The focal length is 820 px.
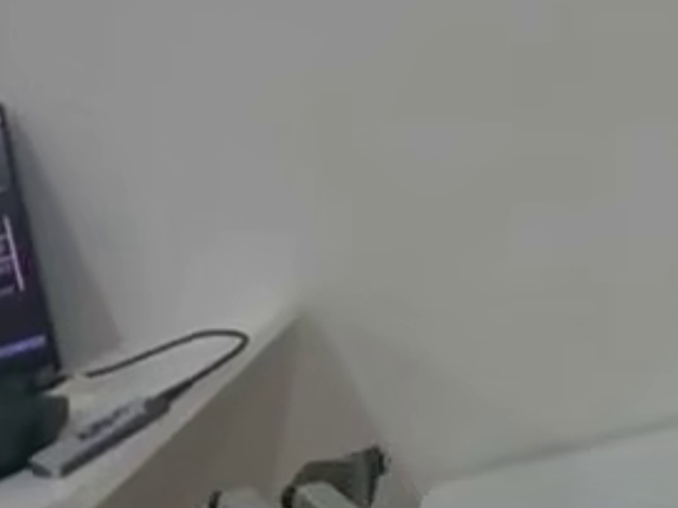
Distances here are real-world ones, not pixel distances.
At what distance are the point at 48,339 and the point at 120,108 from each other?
21.7 cm

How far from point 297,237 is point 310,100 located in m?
0.122

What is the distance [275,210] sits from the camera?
76.2 centimetres

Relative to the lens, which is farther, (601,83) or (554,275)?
(554,275)

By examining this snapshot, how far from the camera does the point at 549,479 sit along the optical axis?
67.7 cm

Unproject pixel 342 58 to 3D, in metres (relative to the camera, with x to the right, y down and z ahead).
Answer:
(0.006, -0.165, 0.711)

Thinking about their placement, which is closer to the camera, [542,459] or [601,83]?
[601,83]

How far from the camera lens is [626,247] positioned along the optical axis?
667 mm

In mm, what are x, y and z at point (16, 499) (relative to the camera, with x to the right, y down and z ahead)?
(-175, 137, 500)

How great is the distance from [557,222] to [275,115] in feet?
0.859

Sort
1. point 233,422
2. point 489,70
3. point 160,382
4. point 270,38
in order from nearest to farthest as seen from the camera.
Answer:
point 160,382 → point 489,70 → point 270,38 → point 233,422

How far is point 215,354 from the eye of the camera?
24.50 inches

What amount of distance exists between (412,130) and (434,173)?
4.1cm

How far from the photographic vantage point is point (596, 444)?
70.0 centimetres

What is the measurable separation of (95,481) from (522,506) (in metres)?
0.337

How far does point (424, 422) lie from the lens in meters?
0.762

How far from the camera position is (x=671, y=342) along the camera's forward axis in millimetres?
670

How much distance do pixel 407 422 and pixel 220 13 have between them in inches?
15.63

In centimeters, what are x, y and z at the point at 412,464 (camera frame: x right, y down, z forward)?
(7.1, 19.9, 77.6)

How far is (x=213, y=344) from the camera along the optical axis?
66.3 cm

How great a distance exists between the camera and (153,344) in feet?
2.604

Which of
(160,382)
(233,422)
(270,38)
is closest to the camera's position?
(160,382)
